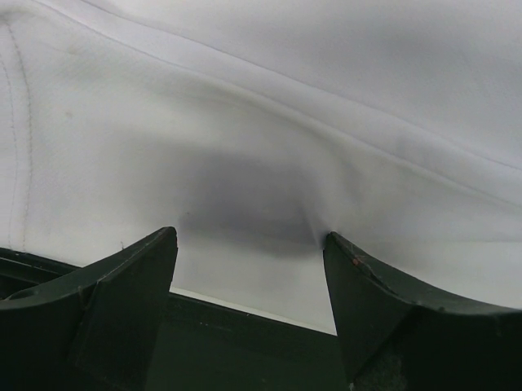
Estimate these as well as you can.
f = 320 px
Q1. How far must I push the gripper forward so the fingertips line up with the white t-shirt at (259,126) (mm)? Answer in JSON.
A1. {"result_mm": 25}

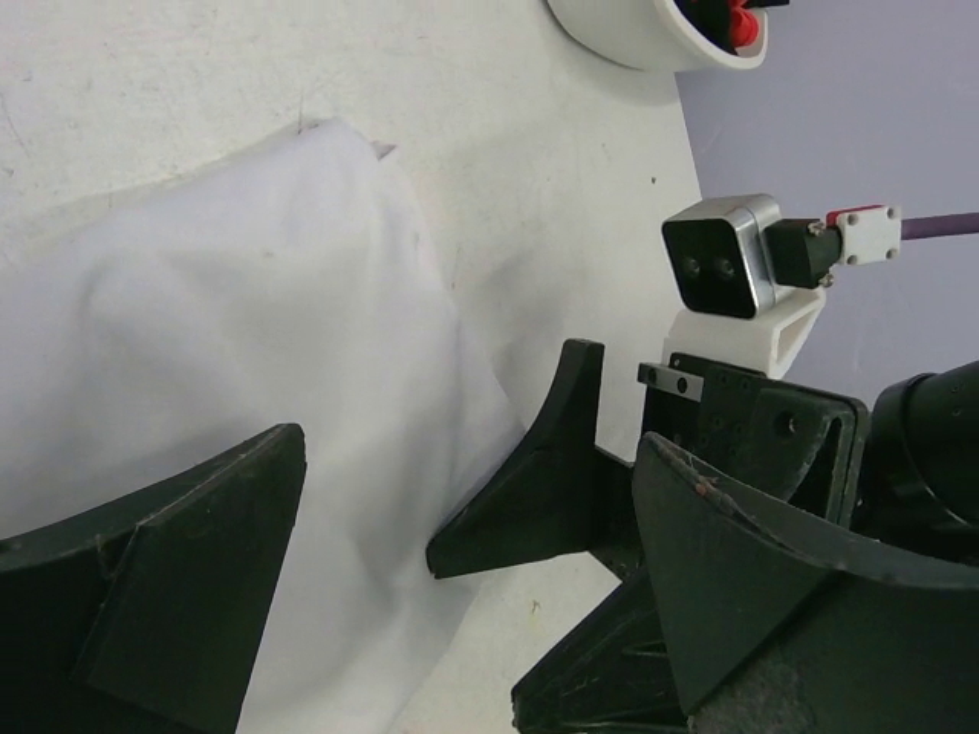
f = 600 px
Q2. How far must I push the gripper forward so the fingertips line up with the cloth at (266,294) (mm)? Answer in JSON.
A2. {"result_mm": 77}

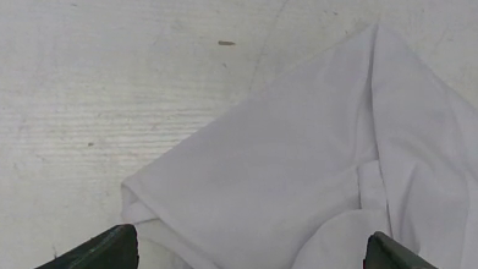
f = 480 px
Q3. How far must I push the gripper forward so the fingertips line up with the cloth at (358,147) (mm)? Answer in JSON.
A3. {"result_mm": 182}

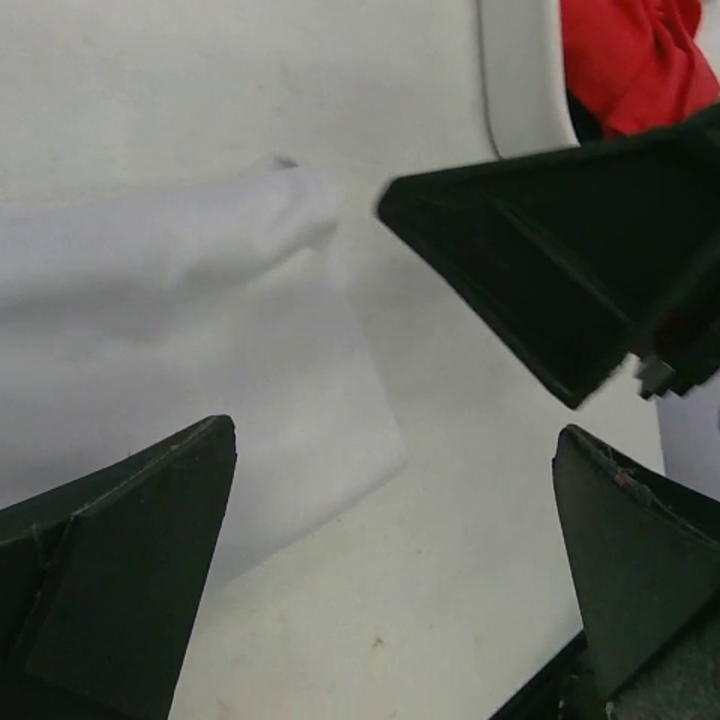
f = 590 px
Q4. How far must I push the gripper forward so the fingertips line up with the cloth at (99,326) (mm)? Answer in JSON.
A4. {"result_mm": 98}

